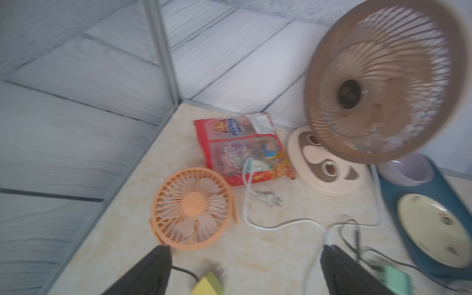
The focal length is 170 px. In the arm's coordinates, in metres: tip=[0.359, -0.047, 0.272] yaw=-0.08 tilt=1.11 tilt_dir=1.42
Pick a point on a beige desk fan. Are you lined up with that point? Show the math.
Beige desk fan: pixel (383, 84)
Where the gripper would land if it went straight down: (218, 268)
Error right in the image ≈ 0.252 m
Error up in the image ≈ 0.234 m
Image right, in the arm's axes = (cos(yaw), sin(yaw)) = (cos(-0.08), sin(-0.08)) = (0.997, -0.080)
Image up, in the arm's axes = (-sin(yaw), cos(yaw)) = (0.080, 0.997)
Move = error right × image right + error up × image up = 0.252 × (0.997, -0.080) + 0.234 × (0.080, 0.997) = (0.270, 0.213) m
Goal = tip + move = (0.359, -0.047) + (0.270, 0.213) = (0.629, 0.166) m
Distance to move = √(0.270² + 0.213²) = 0.344 m
Lined up (within 0.02 m)? 0.344 ≥ 0.02, so no
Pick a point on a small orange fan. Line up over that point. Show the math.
Small orange fan: pixel (191, 207)
Where the gripper would land if it went straight down: (218, 268)
Error right in the image ≈ -0.051 m
Error up in the image ≈ 0.074 m
Image right, in the arm's axes = (cos(yaw), sin(yaw)) = (cos(-0.08), sin(-0.08)) = (0.997, -0.080)
Image up, in the arm's axes = (-sin(yaw), cos(yaw)) = (0.080, 0.997)
Move = error right × image right + error up × image up = -0.051 × (0.997, -0.080) + 0.074 × (0.080, 0.997) = (-0.045, 0.078) m
Goal = tip + move = (0.359, -0.047) + (-0.045, 0.078) = (0.314, 0.031) m
Distance to move = √((-0.045)² + 0.078²) = 0.090 m
Lined up before moving (within 0.02 m)? 0.090 ≥ 0.02, so no
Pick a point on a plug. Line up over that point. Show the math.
Plug: pixel (270, 200)
Where the gripper would land if it went straight down: (218, 268)
Error right in the image ≈ 0.110 m
Error up in the image ≈ 0.120 m
Image right, in the arm's axes = (cos(yaw), sin(yaw)) = (cos(-0.08), sin(-0.08)) = (0.997, -0.080)
Image up, in the arm's axes = (-sin(yaw), cos(yaw)) = (0.080, 0.997)
Move = error right × image right + error up × image up = 0.110 × (0.997, -0.080) + 0.120 × (0.080, 0.997) = (0.119, 0.111) m
Goal = tip + move = (0.359, -0.047) + (0.119, 0.111) = (0.478, 0.064) m
Distance to move = √(0.119² + 0.111²) = 0.163 m
Lined up before moving (within 0.02 m)? 0.163 ≥ 0.02, so no
